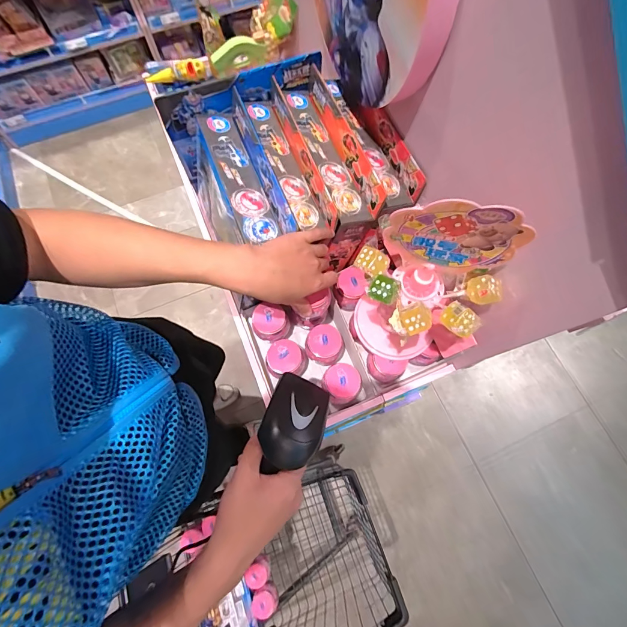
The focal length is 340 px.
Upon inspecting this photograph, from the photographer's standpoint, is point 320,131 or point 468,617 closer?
point 320,131

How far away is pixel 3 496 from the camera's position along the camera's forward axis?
23.2cm

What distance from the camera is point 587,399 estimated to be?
4.974 ft

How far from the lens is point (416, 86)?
16.46 inches

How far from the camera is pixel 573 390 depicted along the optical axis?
152.6 cm

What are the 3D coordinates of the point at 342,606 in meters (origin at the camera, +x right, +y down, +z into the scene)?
(0.071, 0.733, 0.854)

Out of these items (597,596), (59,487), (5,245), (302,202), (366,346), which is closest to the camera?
(59,487)

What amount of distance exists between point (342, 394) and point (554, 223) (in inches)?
13.88

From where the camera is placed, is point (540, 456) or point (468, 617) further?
point (540, 456)

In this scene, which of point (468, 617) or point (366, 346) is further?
point (468, 617)

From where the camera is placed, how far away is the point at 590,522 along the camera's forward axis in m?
1.308

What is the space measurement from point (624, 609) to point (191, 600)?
1679 millimetres

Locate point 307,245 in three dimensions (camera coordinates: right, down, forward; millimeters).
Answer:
(-8, -89, 449)

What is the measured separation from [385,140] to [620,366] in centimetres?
182.3

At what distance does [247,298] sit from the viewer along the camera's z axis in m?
0.617

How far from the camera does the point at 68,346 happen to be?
13.42 inches

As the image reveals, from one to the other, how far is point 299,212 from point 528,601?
61.93 inches

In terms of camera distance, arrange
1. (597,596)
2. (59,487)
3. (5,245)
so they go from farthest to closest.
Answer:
(597,596)
(5,245)
(59,487)

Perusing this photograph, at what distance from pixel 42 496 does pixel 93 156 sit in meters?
2.153

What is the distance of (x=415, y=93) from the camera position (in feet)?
1.400

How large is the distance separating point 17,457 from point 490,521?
159.5 centimetres

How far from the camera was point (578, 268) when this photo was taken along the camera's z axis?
0.311 m

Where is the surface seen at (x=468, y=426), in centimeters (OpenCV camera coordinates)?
(67.6, 49.3, 148.8)
